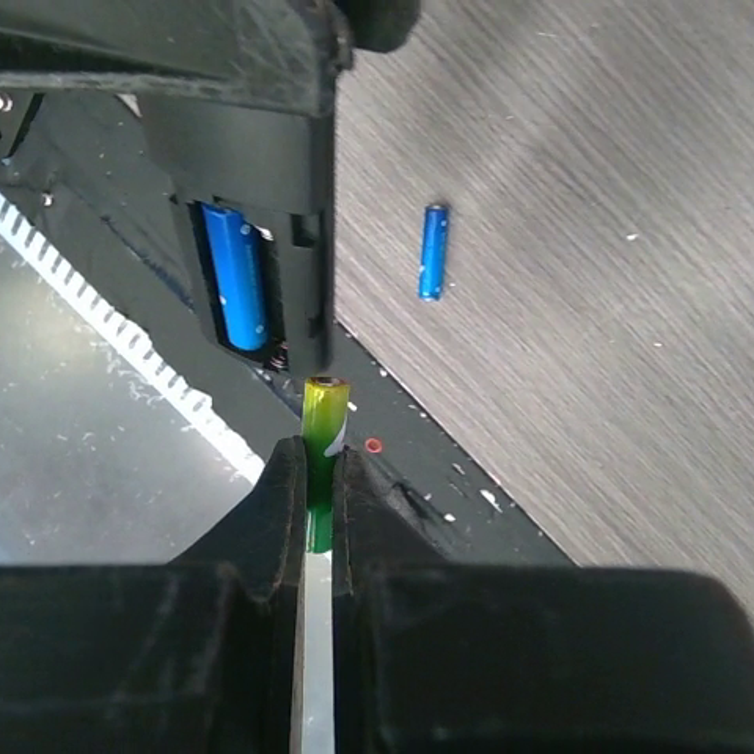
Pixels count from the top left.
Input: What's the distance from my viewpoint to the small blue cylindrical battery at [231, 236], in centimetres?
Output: 12.9
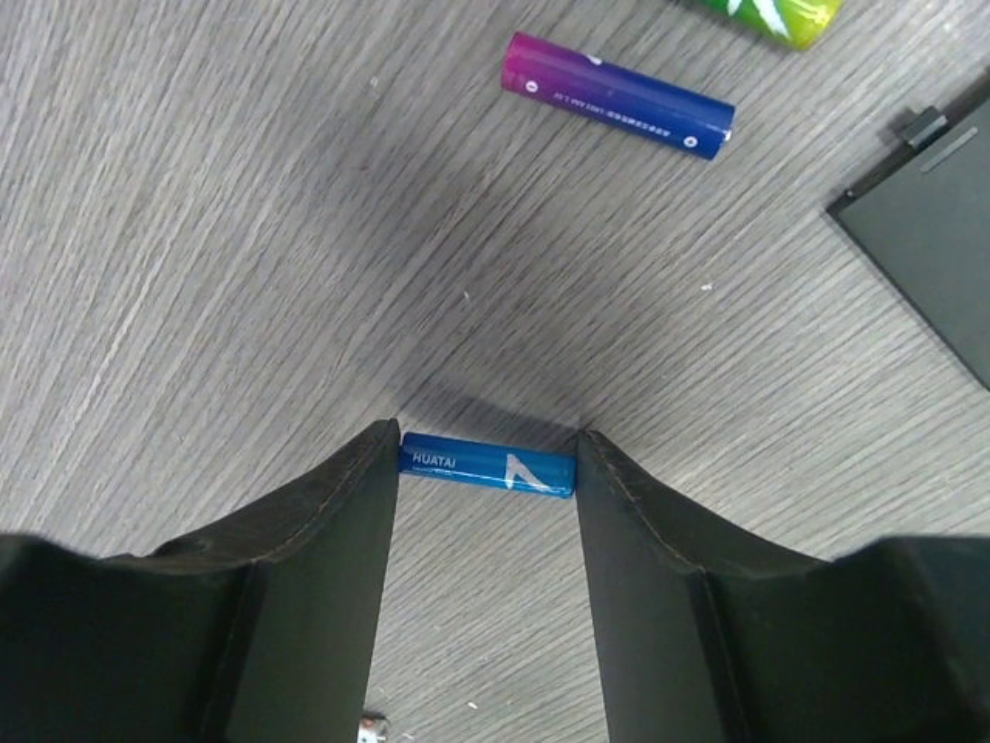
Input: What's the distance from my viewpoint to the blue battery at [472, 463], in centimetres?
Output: 14.7
